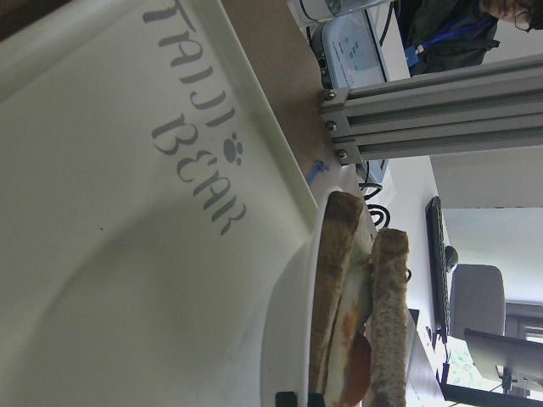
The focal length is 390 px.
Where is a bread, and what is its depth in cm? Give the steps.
Location: (387, 323)
Edges: (370, 317), (407, 318)
Size in pixels = √((407 − 370)² + (318 − 317)²) = 37 px
Actual size ≈ 1.7 cm
Distance from the camera = focal length × actual size / size in pixels = 390 × 1.7 / 37 = 17.9 cm
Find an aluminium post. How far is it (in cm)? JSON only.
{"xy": [424, 110], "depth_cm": 32.1}
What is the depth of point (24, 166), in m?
0.143
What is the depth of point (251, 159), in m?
0.264
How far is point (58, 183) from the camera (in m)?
0.154
